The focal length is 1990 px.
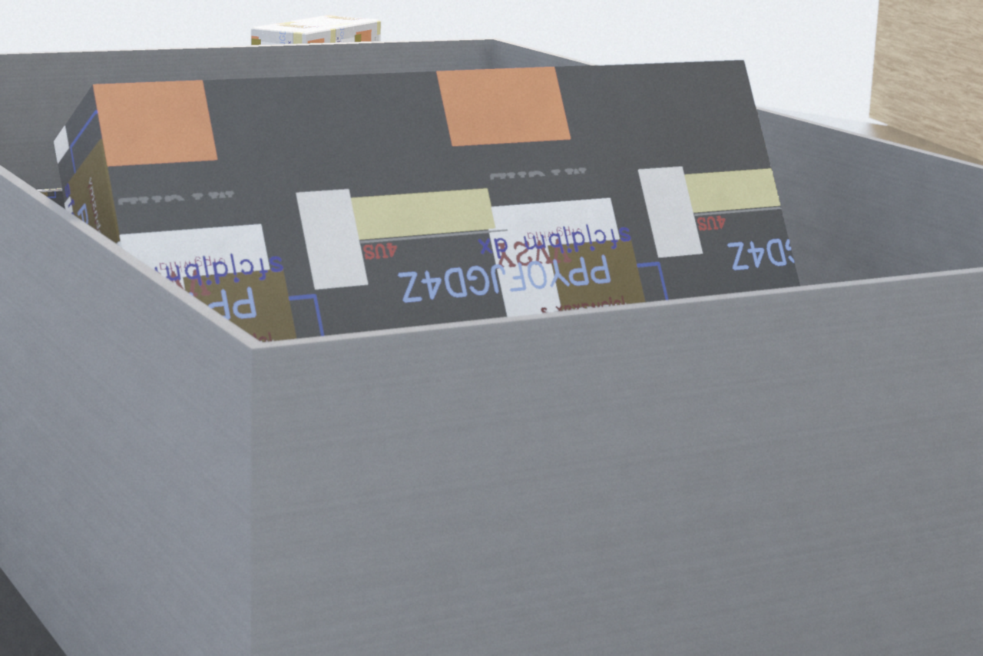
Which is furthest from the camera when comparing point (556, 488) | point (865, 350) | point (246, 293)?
point (246, 293)

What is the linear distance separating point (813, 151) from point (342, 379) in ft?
1.491

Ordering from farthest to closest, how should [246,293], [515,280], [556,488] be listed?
1. [515,280]
2. [246,293]
3. [556,488]

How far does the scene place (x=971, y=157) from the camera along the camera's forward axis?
550.3 centimetres

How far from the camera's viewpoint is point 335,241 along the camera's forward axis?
2.576ft

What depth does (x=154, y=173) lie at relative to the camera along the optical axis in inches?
29.91

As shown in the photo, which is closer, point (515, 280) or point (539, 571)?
point (539, 571)

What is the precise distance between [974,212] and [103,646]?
0.415 metres

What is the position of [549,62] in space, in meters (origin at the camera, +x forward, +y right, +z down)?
(1.174, 0.034, -0.157)

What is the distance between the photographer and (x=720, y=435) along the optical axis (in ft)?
2.073

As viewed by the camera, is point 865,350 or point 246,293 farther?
point 246,293

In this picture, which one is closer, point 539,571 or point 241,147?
point 539,571

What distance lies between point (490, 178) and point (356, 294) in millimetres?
83

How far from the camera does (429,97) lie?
0.822 metres

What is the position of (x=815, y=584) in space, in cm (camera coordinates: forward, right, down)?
(66.7, 10.9, 8.6)

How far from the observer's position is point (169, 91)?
2.532ft

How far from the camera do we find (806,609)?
0.668m

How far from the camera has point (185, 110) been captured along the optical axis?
772 millimetres

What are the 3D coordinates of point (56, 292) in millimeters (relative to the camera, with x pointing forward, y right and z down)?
(714, -156, -13)

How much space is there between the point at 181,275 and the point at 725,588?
244mm

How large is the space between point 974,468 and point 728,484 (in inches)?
4.11

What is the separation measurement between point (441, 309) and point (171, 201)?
11.7 centimetres

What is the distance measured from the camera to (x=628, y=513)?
0.622 m
